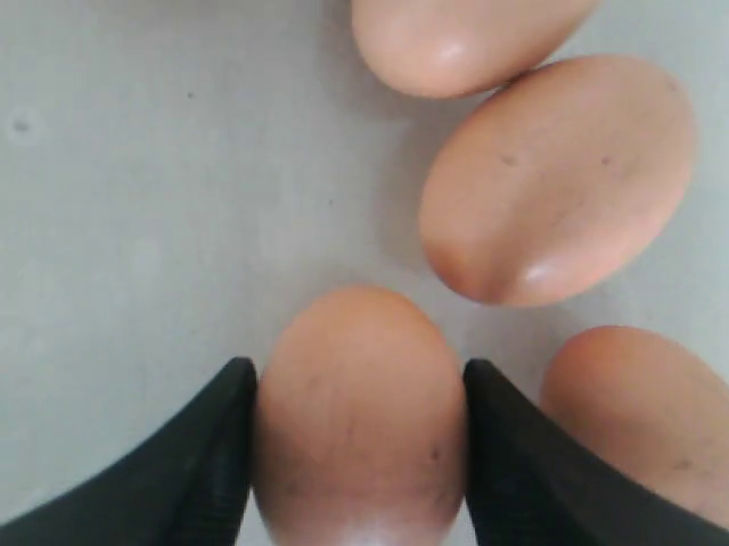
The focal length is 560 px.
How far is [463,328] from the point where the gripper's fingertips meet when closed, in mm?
39

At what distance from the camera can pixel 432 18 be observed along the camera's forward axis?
0.307ft

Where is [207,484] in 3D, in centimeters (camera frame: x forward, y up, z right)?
(8.5, -3.5, -2.3)

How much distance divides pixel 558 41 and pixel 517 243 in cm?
3.7

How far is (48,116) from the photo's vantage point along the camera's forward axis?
120 mm

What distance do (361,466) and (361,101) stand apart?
84 millimetres

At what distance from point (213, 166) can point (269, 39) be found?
3.1cm

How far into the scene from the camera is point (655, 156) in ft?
0.33

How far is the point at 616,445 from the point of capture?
11.3cm

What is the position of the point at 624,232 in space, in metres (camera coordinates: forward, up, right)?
(0.100, 0.003, 0.046)

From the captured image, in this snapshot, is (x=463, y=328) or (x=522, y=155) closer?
(x=522, y=155)

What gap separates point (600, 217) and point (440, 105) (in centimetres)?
5.5

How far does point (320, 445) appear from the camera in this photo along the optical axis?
8.7cm

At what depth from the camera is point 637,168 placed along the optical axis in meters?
0.10

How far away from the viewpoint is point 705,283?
0.527 feet

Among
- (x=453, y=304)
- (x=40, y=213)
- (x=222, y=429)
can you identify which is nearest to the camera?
(x=222, y=429)

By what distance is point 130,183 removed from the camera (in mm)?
125

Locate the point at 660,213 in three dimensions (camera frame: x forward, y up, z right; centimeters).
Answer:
(10.3, 0.7, 5.4)

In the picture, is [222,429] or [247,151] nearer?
[222,429]

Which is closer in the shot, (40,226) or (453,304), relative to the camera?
(40,226)

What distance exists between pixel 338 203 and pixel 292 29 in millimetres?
41

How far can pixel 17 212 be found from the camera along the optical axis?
0.397ft

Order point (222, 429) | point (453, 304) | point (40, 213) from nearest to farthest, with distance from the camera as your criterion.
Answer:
1. point (222, 429)
2. point (40, 213)
3. point (453, 304)

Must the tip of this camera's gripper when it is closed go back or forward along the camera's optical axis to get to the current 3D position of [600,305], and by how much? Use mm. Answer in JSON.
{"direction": "forward", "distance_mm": 34}

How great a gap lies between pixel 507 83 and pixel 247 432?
0.274 feet

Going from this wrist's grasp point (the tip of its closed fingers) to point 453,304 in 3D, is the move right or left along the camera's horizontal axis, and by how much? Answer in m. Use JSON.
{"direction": "right", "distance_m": 0.024}

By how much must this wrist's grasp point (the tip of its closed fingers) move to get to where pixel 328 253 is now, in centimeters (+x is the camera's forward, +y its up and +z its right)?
(1.6, 3.1, -0.8)
